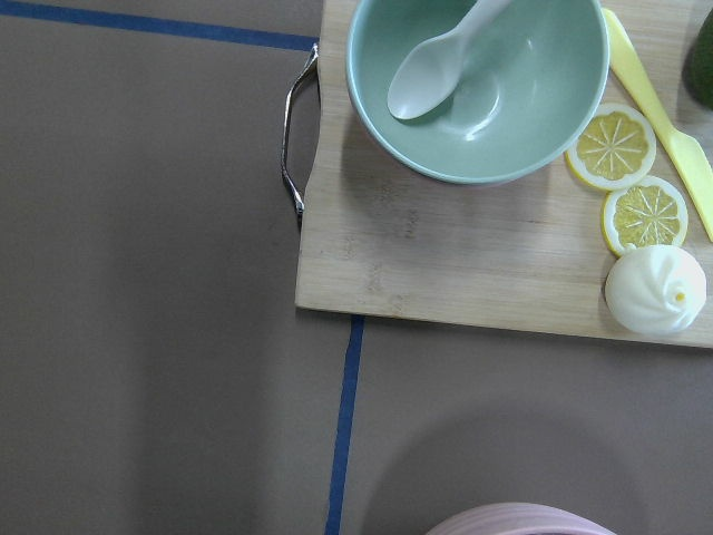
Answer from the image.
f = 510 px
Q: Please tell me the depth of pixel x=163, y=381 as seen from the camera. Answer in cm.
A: 34.8 cm
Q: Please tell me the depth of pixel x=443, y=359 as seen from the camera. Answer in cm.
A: 35.1 cm
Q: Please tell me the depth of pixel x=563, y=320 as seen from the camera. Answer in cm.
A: 34.6 cm
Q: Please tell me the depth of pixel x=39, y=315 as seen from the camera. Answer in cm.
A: 34.6 cm
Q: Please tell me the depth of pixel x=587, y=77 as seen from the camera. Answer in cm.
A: 27.6 cm
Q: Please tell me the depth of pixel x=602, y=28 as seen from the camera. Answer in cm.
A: 26.8 cm
